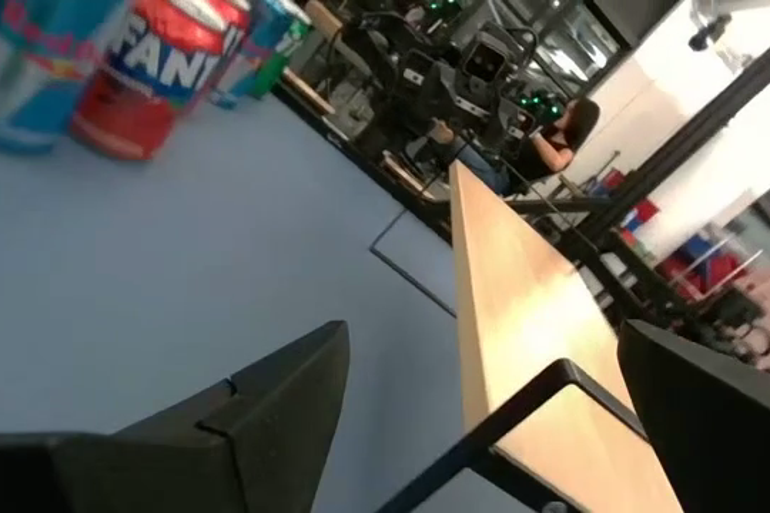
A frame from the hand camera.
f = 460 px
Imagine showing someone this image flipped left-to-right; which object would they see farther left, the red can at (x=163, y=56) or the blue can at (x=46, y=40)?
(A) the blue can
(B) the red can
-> (B) the red can
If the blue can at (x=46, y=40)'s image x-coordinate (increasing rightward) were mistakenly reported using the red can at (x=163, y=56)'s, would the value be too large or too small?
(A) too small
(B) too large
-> (B) too large
